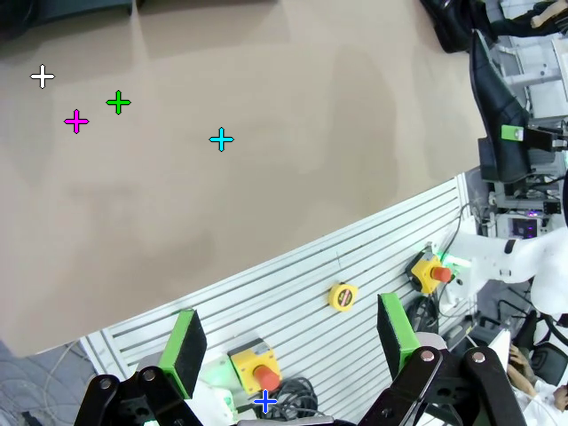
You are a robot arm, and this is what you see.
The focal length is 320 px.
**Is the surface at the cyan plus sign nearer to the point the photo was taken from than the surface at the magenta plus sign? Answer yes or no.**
no

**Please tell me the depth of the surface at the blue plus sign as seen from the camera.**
0.59 metres

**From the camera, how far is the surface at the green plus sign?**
0.34 metres

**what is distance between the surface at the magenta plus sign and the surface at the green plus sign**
0.06 metres

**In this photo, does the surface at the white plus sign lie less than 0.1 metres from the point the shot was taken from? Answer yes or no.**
no

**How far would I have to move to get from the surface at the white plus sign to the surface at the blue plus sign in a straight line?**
0.68 metres

